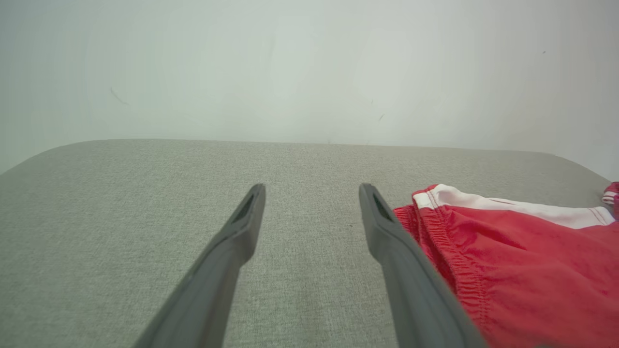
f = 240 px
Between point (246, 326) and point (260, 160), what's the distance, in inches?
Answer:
8.1 in
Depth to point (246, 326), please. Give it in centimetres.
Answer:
14.7 cm
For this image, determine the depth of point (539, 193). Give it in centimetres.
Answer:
31.6 cm
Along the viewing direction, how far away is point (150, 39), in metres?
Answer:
0.418 m
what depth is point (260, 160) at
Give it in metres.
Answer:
0.320 m
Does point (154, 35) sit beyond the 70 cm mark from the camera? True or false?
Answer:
false
